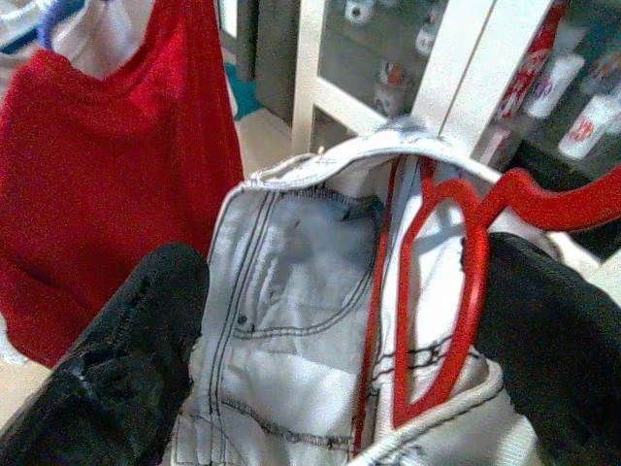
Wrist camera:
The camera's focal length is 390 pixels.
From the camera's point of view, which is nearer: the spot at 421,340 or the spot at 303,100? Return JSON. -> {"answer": "spot at 421,340"}
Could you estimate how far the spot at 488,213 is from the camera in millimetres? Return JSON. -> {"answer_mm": 94}
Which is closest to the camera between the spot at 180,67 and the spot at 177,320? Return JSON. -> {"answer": "spot at 177,320"}
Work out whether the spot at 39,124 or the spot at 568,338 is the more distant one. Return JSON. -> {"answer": "spot at 39,124"}
